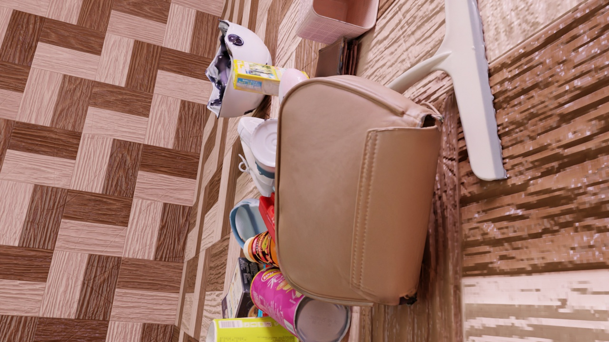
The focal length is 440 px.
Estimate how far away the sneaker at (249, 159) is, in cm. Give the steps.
Edge pixels: (247, 116), (262, 195)
True size across the view ≈ 16.5 cm
Size in pixels = sqrt((262 - 247)^2 + (195 - 116)^2) = 80 px
Depth = focal length * true size / size in pixels = 440 * 16.5 / 80 = 90.8 cm
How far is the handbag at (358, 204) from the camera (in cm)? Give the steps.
Edge pixels: (358, 77), (358, 305)
True size across the view ≈ 20.7 cm
Size in pixels = 305 - 77 = 228 px
Depth = focal length * true size / size in pixels = 440 * 20.7 / 228 = 39.9 cm
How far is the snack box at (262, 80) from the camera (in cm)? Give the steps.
Edge pixels: (232, 70), (281, 78)
True size across the view ≈ 8.8 cm
Size in pixels = sqrt((281 - 232)^2 + (78 - 70)^2) = 50 px
Depth = focal length * true size / size in pixels = 440 * 8.8 / 50 = 77.4 cm
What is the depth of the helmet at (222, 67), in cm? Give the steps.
Edge pixels: (246, 27), (226, 117)
True size across the view ≈ 23.7 cm
Size in pixels = sqrt((246 - 226)^2 + (117 - 27)^2) = 92 px
Depth = focal length * true size / size in pixels = 440 * 23.7 / 92 = 113.3 cm
